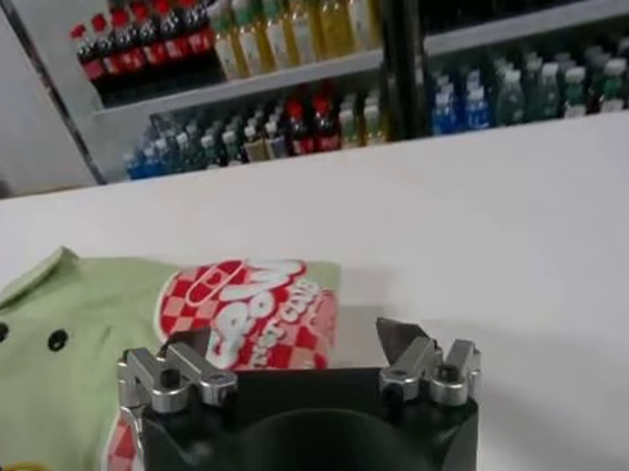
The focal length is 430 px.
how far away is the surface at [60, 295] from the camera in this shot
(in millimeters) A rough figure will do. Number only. 348
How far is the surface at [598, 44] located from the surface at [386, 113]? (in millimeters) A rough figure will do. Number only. 570
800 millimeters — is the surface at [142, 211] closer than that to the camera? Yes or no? Yes
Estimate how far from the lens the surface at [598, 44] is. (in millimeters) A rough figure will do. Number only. 1159
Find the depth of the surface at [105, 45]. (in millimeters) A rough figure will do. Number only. 1174
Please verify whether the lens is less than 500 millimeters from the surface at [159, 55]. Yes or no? No
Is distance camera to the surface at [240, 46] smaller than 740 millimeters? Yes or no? No
